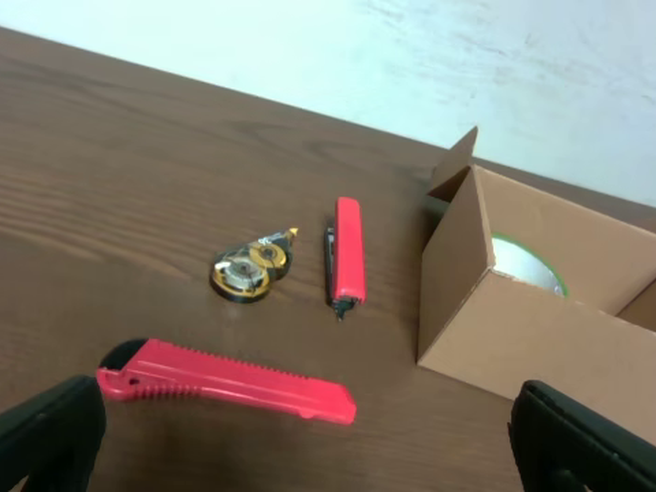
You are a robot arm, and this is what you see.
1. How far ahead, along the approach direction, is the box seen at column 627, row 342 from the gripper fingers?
5.0 inches
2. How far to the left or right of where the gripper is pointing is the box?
Right: 7.1 inches
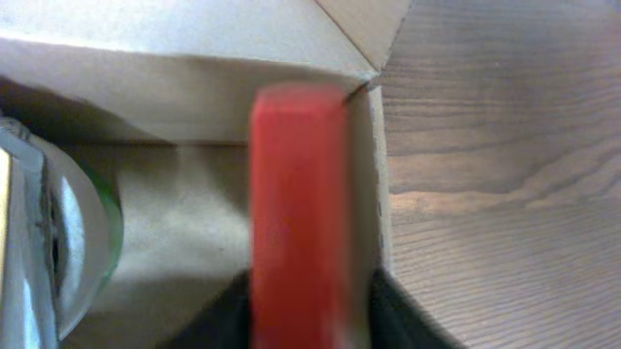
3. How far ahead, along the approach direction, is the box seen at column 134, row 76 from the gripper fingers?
0.8 inches
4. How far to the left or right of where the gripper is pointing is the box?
Left: 2.0 inches
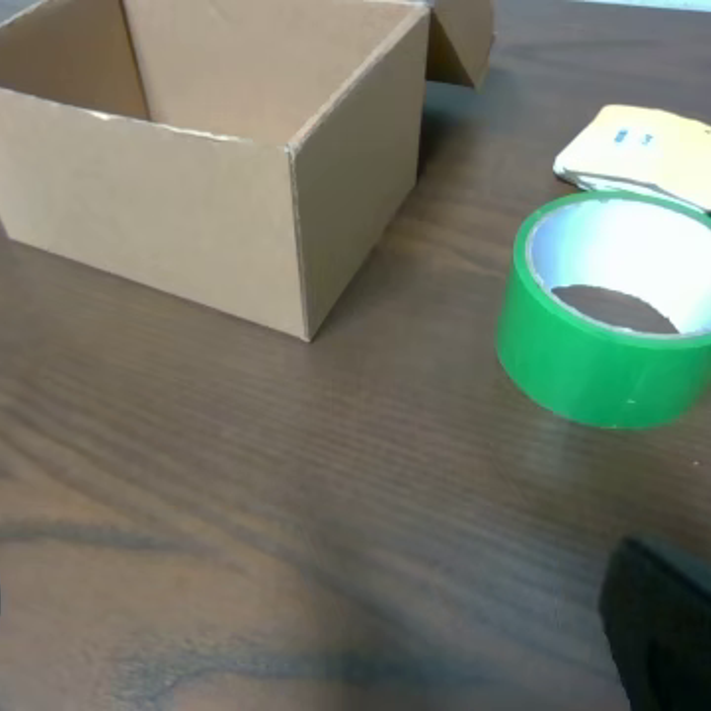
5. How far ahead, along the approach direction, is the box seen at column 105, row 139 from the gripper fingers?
7.3 inches
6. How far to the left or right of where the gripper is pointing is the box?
Left: 2.9 inches
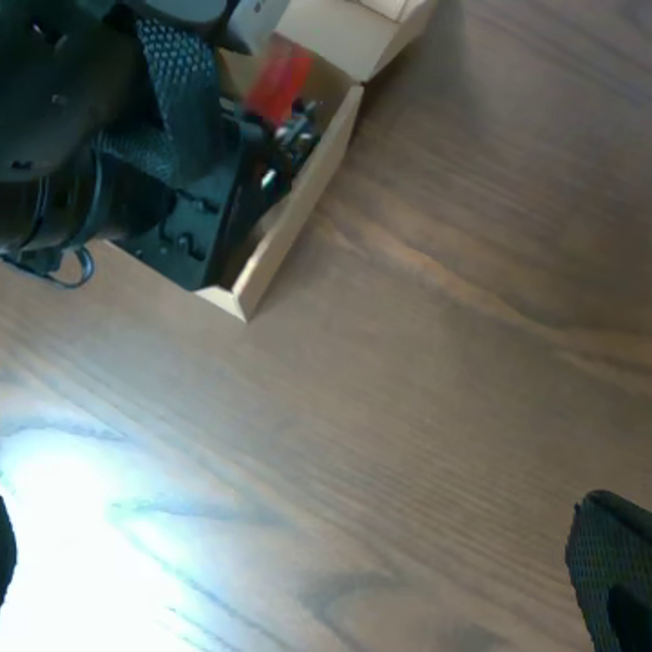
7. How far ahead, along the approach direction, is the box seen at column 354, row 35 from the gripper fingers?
12.4 inches
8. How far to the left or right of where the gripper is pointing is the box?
Right: 1.5 inches
